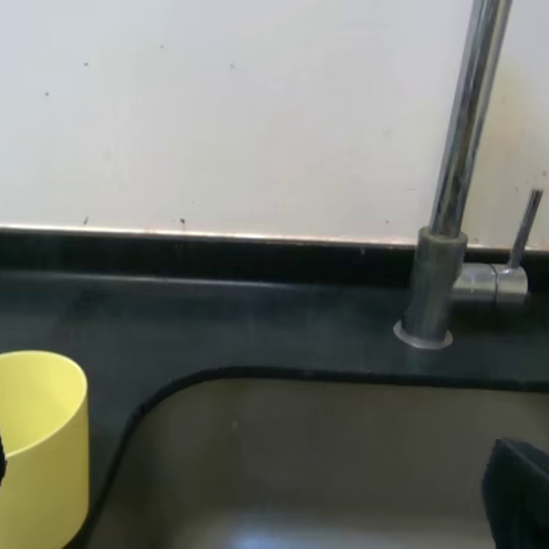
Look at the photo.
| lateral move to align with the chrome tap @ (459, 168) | 15.5 centimeters to the right |
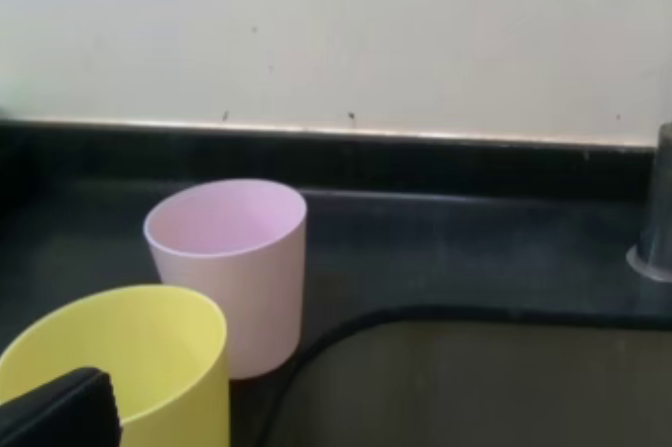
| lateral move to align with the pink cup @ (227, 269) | 9.5 centimeters to the left |
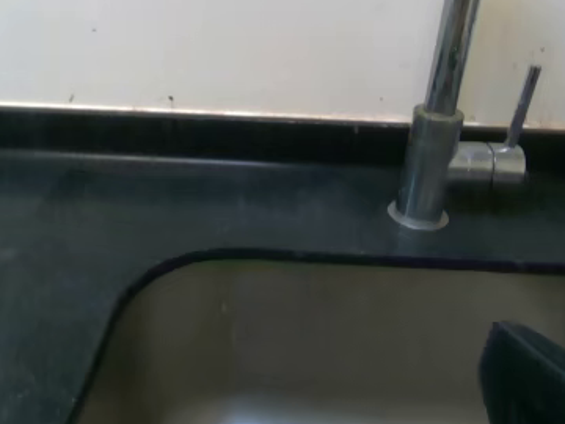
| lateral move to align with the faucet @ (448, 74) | 15.3 centimeters to the right |
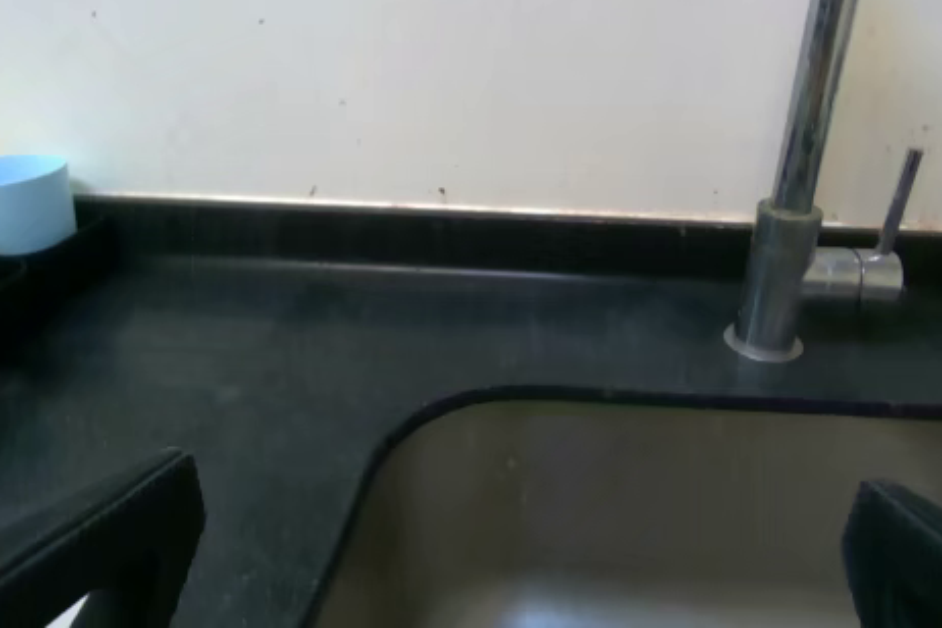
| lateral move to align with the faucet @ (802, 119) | 15.0 centimeters to the right |
